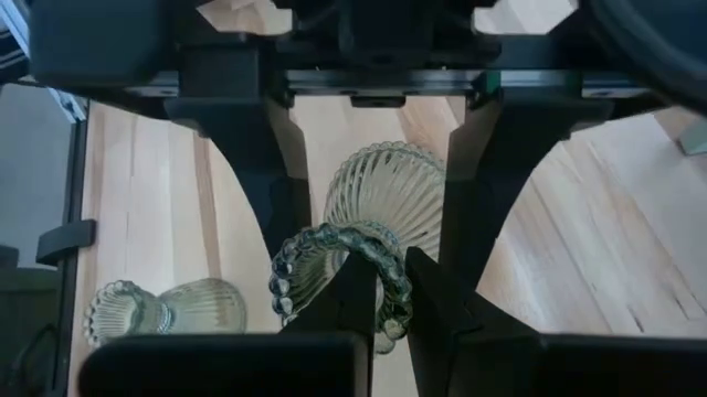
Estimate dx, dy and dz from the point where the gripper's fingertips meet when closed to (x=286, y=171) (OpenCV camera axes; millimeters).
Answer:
(-31, -27, 1)

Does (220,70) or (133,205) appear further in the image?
(133,205)

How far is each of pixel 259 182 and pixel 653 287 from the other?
0.822 feet

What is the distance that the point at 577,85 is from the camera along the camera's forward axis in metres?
0.092

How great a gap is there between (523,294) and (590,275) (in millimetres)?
45

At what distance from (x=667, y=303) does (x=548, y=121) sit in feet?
0.678

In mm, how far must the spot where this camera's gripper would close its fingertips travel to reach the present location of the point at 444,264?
19

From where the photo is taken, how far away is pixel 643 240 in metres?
0.233

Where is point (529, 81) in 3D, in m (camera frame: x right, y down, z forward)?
(0.045, -0.031, 0.092)

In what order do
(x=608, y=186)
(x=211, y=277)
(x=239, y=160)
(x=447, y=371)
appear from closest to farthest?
1. (x=447, y=371)
2. (x=239, y=160)
3. (x=608, y=186)
4. (x=211, y=277)

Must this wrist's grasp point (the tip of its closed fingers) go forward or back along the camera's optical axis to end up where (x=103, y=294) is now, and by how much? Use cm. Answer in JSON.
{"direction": "forward", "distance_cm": 9.1}

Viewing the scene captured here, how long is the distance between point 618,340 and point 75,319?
38.6 cm

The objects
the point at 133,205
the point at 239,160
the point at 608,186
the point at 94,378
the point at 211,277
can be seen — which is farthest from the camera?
the point at 133,205

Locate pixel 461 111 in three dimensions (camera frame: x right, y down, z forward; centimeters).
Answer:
(8.7, -7.3, 29.5)

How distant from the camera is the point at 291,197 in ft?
0.372

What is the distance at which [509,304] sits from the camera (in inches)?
9.33

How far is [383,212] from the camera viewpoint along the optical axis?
0.121 m

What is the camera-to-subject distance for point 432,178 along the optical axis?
0.133 meters

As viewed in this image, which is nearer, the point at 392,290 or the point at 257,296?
the point at 392,290

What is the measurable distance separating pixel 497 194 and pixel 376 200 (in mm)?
39

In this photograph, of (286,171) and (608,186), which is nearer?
(286,171)

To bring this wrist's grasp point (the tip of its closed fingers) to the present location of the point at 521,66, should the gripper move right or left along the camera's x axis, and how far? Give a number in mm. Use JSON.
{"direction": "right", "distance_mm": 35}

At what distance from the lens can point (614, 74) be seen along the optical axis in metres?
0.097

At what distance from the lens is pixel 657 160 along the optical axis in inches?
9.81

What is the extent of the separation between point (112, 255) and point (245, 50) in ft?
1.011

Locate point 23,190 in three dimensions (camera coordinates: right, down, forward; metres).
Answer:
(-0.349, -0.011, 0.376)

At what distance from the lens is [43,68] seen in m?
0.074
